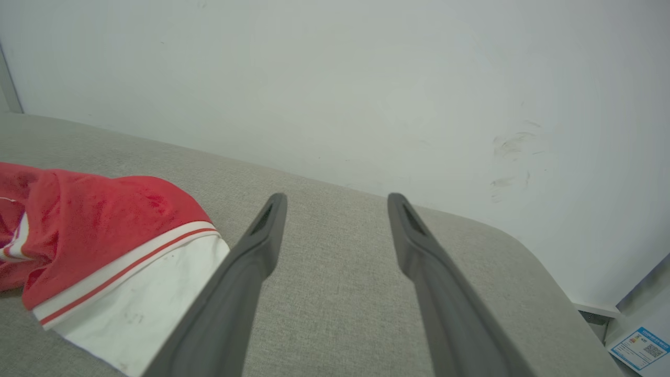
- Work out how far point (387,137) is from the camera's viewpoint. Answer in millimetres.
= 600
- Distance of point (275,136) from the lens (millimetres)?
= 644
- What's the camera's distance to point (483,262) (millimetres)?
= 351
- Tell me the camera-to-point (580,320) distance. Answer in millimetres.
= 291
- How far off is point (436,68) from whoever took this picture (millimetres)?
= 519
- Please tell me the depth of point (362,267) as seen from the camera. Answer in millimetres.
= 288
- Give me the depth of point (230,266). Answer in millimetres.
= 77
